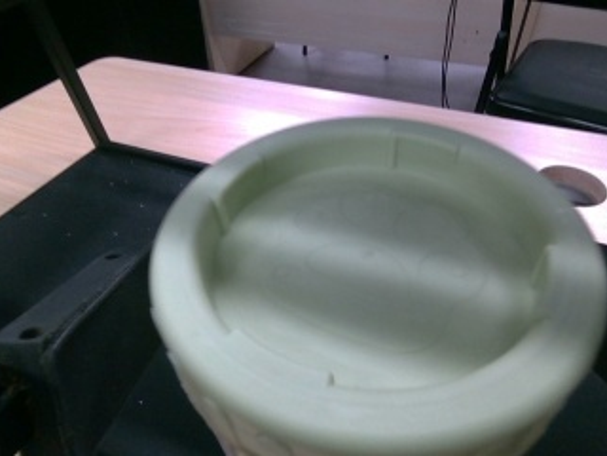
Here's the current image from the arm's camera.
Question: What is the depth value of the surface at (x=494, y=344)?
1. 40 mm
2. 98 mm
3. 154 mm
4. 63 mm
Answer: 4. 63 mm

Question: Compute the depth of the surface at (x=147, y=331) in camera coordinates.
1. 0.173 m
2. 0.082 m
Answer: 2. 0.082 m

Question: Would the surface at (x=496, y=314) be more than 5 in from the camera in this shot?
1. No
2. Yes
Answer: 1. No

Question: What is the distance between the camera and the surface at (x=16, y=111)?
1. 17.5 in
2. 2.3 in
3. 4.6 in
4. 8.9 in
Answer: 1. 17.5 in

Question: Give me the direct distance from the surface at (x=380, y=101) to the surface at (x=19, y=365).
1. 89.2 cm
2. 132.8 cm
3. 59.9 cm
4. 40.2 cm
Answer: 4. 40.2 cm

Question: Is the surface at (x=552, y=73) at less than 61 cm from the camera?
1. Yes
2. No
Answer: 2. No

